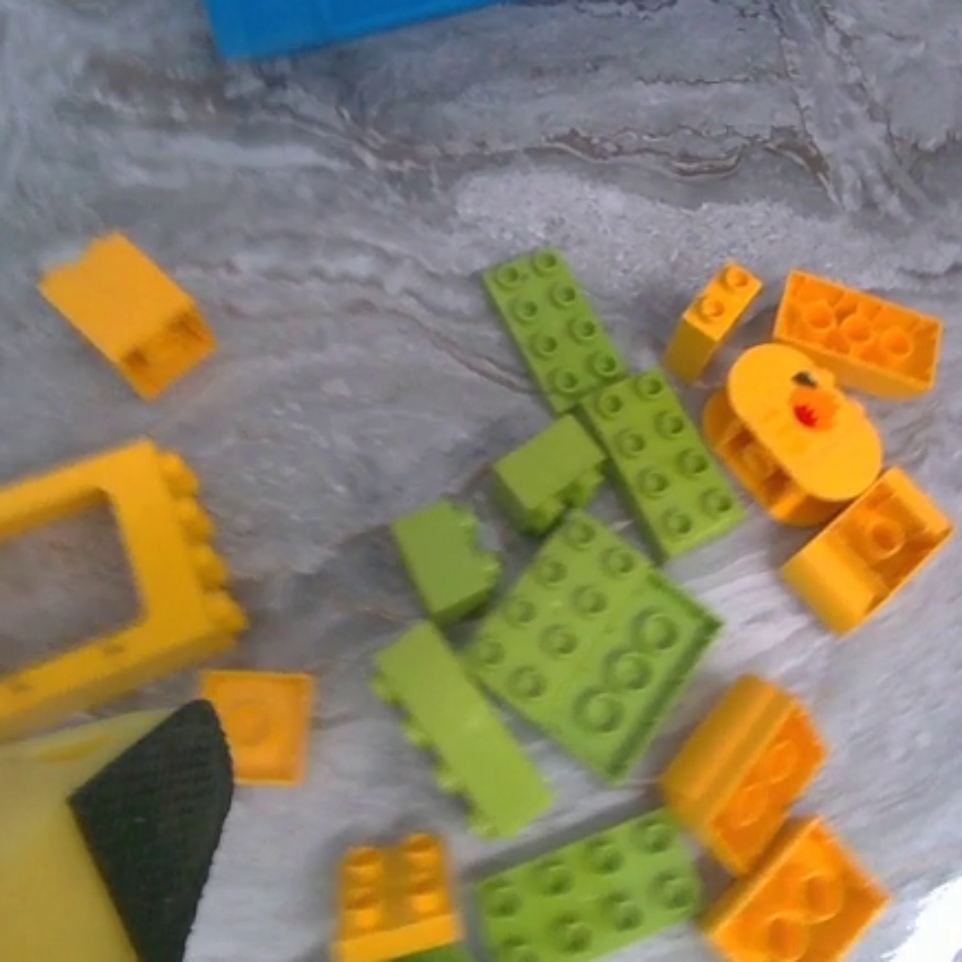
Someone meant to say 'the left one' of the small orange lego at [263, 707] and the lime green brick at [483, 764], as the camera sees them, but said 'the right one' by mistake. Which did they intend, the lime green brick at [483, 764] or the small orange lego at [263, 707]?
1) the lime green brick 2) the small orange lego
2) the small orange lego
Swinging the camera left or right would put the small orange lego at [263, 707] farther from the centre of view. Which is it?
1) right 2) left
1) right
